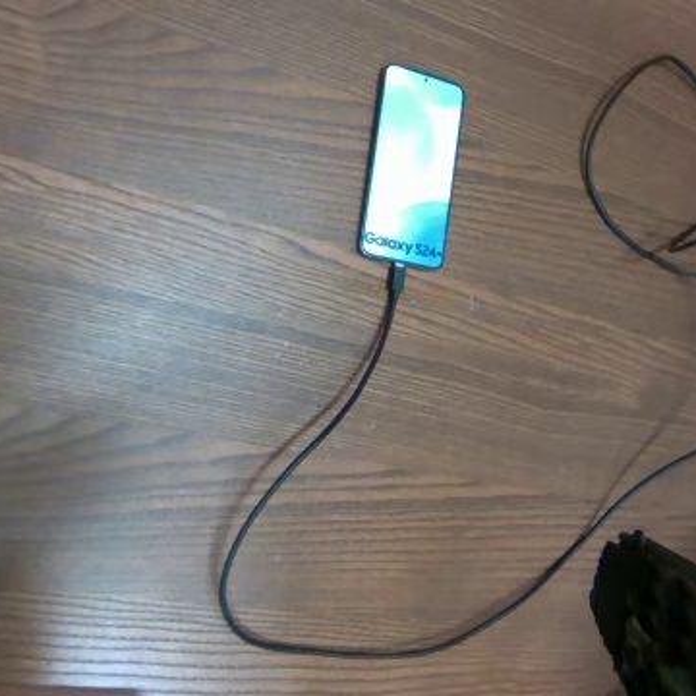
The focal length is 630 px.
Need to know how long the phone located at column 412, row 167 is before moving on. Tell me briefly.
I'd guess 15.5 centimeters.

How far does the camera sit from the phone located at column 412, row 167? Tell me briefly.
It's about 50.1 centimeters away.

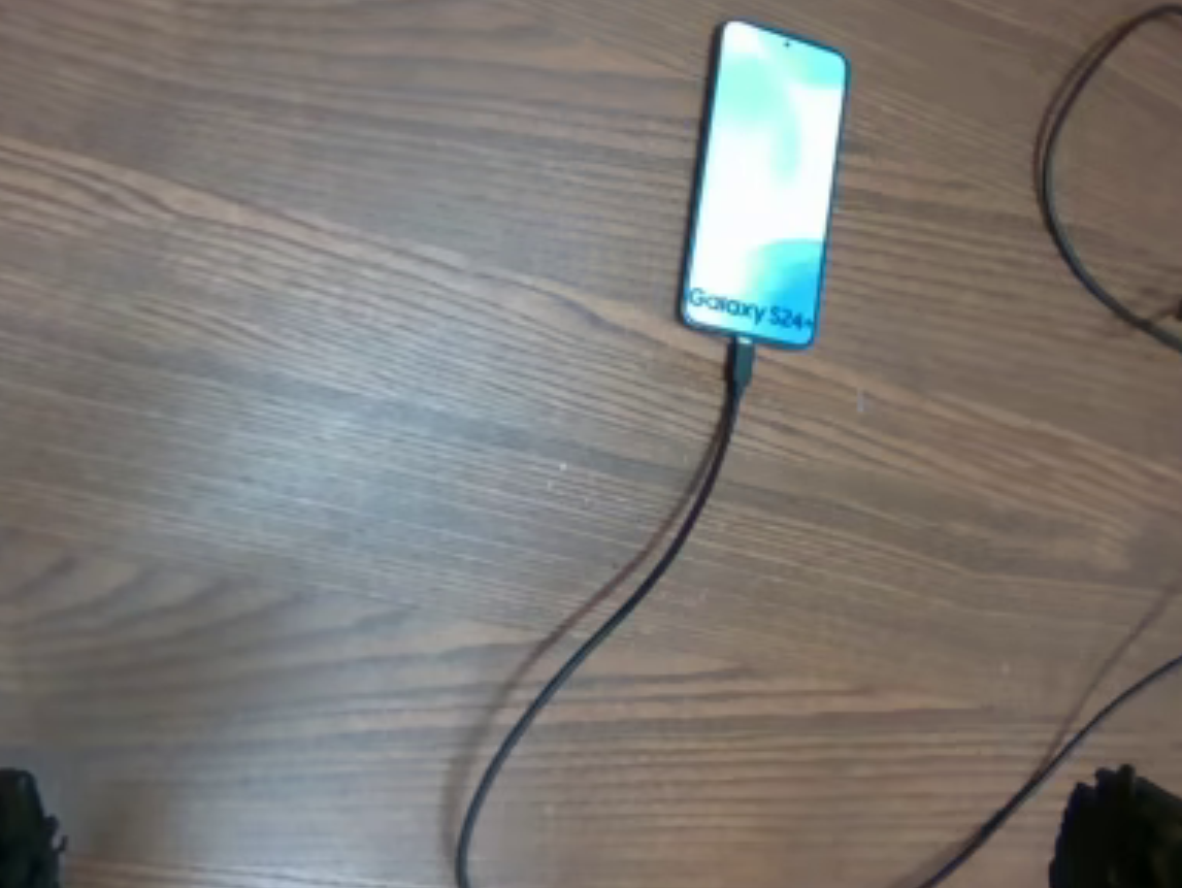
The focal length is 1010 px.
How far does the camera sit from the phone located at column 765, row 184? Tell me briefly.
It's about 50.1 centimeters away.

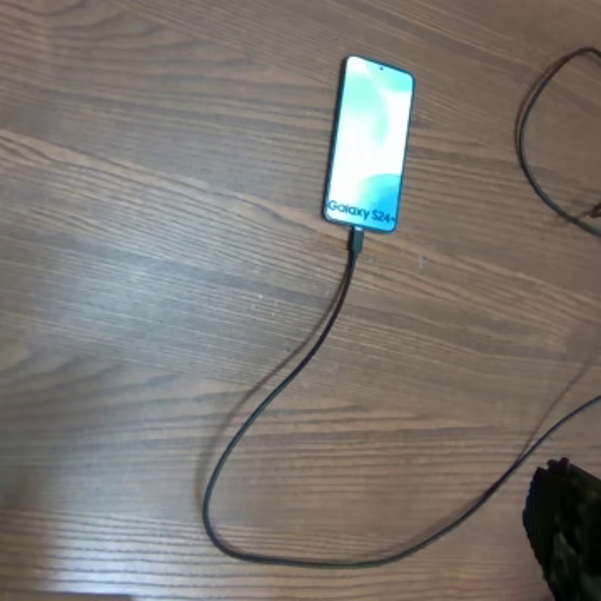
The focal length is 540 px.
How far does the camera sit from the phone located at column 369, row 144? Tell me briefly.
It's about 50.1 centimeters away.

